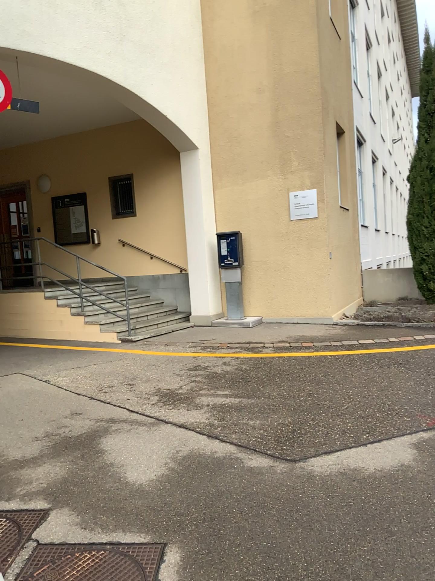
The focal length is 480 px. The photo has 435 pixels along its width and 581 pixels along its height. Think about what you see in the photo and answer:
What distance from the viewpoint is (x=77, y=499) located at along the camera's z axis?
9.79ft

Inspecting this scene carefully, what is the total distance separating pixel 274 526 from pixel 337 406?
191 cm

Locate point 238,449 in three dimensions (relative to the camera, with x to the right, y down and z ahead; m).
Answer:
(0.16, 1.24, 3.61)

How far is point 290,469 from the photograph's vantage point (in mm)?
3252

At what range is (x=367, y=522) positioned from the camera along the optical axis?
260cm

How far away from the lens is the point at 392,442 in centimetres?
360

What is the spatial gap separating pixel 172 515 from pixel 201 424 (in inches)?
53.7

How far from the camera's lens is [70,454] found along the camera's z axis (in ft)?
11.9

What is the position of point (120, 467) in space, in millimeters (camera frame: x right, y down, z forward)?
(-677, 1285, 3381)

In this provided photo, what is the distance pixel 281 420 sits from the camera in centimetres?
412

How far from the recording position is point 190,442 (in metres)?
3.75

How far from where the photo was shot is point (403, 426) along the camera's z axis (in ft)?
12.6

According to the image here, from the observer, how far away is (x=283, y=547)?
2.43 meters

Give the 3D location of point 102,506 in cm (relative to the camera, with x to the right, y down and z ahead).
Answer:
(-69, 133, 289)
